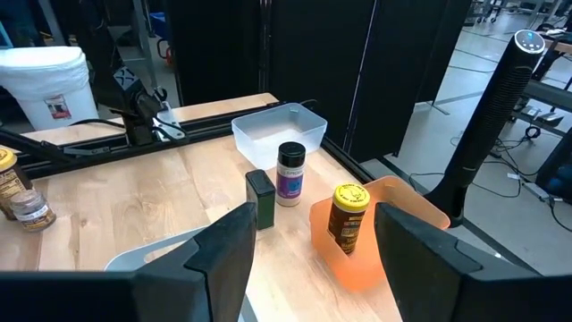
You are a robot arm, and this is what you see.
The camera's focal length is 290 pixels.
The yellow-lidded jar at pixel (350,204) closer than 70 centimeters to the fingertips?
Yep.
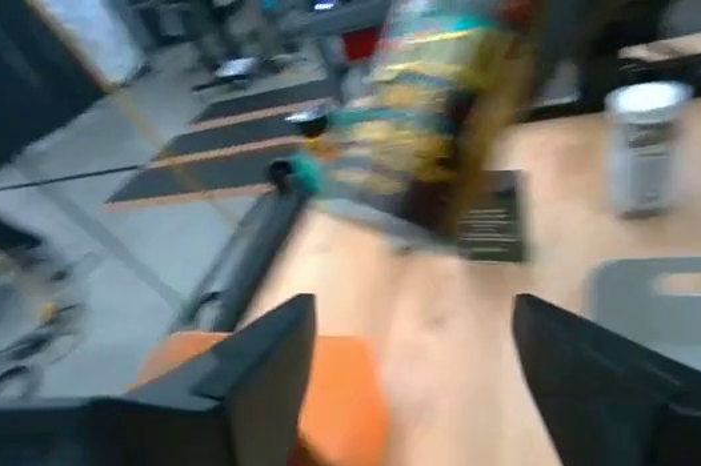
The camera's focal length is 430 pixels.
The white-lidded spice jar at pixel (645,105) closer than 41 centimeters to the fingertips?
Yep.
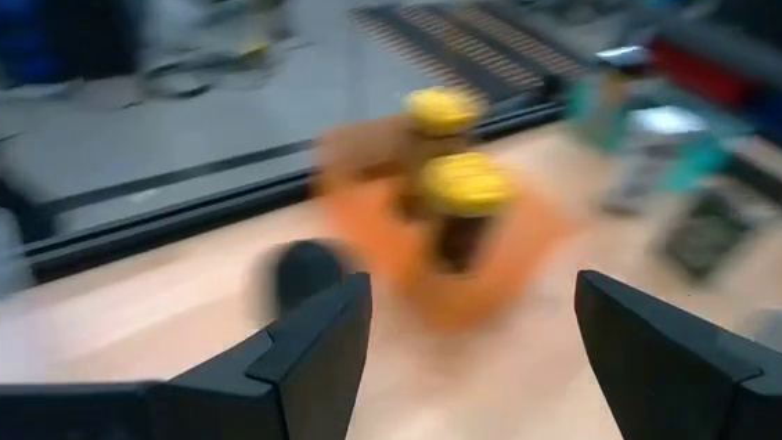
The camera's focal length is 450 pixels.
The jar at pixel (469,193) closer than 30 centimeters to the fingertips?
Yep.
